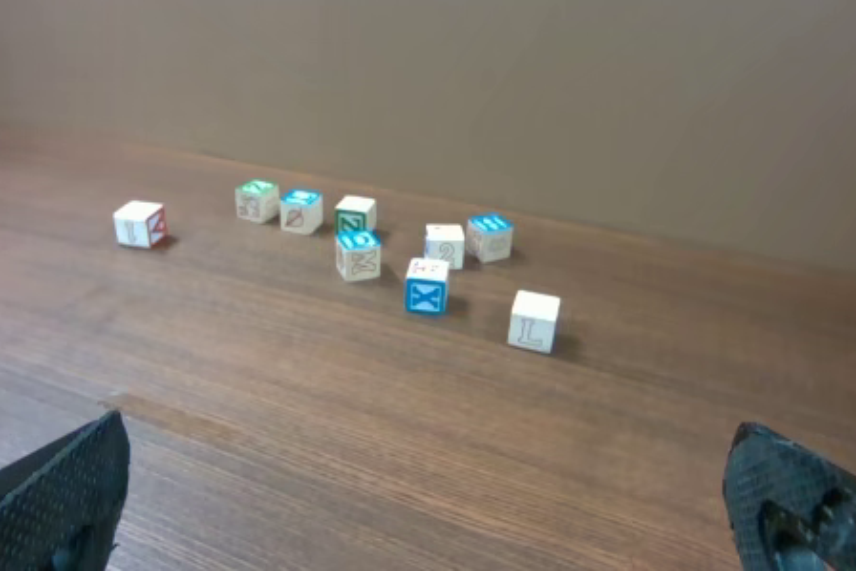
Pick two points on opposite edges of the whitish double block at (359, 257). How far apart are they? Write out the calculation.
Physical size ≈ 3.9 cm
Endpoints: (359, 232), (359, 279)
Apparent size = 279 − 232 = 47 px
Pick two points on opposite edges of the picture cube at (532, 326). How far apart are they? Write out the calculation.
Physical size ≈ 3.7 cm
Endpoints: (529, 348), (537, 295)
Apparent size = √((537 − 529)² + (348 − 295)²) = 54 px
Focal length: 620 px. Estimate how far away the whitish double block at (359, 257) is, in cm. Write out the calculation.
Distance = focal length × physical size ÷ apparent size = 620 × 3.9 ÷ 47 = 51.4 cm
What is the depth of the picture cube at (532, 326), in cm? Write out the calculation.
Distance = focal length × physical size ÷ apparent size = 620 × 3.7 ÷ 54 = 42.5 cm
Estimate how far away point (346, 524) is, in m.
0.30
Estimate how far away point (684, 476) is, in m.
0.33
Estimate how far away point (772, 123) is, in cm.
53.3
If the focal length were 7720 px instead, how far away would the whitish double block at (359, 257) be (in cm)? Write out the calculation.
Distance = focal length × physical size ÷ apparent size = 7720 × 3.9 ÷ 47 = 640.6 cm
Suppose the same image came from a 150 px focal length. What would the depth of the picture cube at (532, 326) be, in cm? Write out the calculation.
Distance = focal length × physical size ÷ apparent size = 150 × 3.7 ÷ 54 = 10.3 cm
